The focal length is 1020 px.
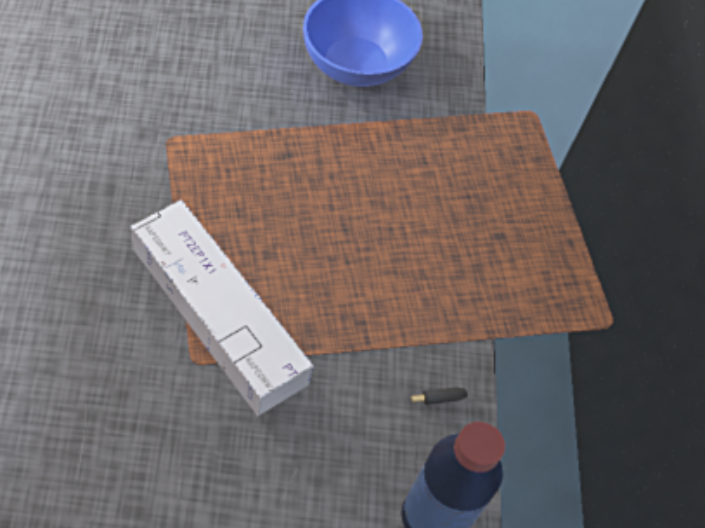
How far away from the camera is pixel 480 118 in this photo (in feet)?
3.373

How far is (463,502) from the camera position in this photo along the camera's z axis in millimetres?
700

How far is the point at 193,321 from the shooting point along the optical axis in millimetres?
842

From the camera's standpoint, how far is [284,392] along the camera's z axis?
818mm

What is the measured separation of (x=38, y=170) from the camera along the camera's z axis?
925 mm

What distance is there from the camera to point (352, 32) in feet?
3.482

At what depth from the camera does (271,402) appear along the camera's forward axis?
816 mm

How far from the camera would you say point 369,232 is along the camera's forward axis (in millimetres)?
936

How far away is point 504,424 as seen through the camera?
1636 mm
